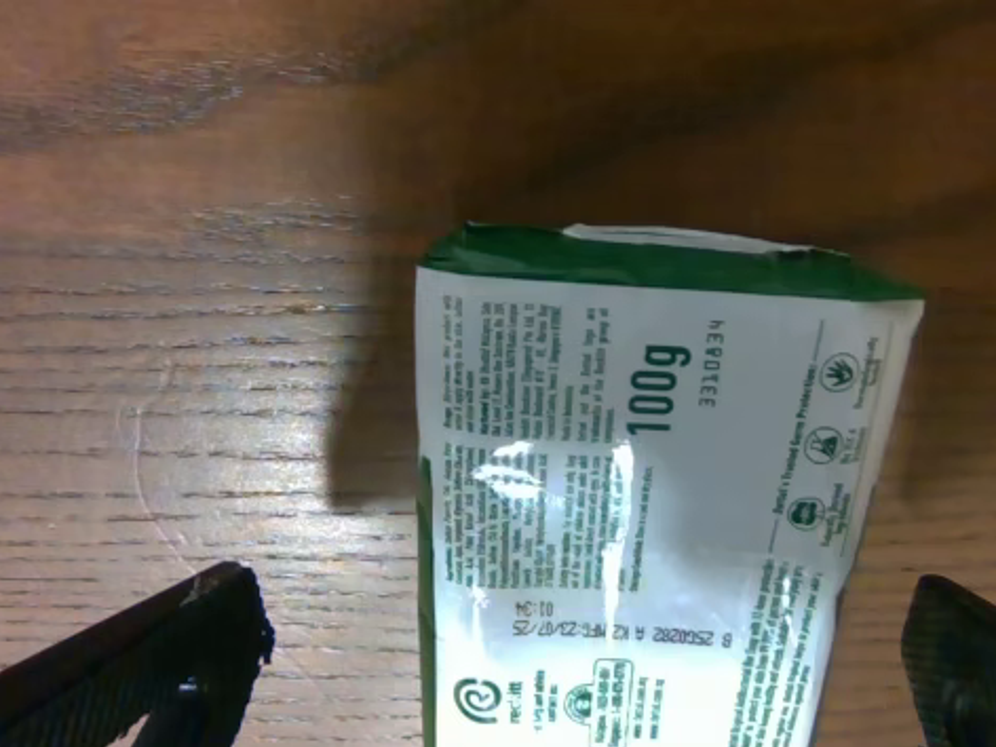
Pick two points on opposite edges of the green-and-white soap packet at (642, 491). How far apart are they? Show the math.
Physical size ~ 5.3 cm
Edges: (420, 491), (872, 491)
Size in pixels = 872 - 420 = 452 px
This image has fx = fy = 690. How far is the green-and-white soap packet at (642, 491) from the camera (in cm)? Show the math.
Distance from the camera = focal length * physical size / size in pixels = 690 * 5.3 / 452 = 8.1 cm
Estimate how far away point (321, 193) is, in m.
0.096
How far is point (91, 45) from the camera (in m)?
0.090
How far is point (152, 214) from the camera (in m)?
0.097
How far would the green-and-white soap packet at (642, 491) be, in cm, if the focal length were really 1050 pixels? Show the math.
Distance from the camera = focal length * physical size / size in pixels = 1050 * 5.3 / 452 = 12.3 cm
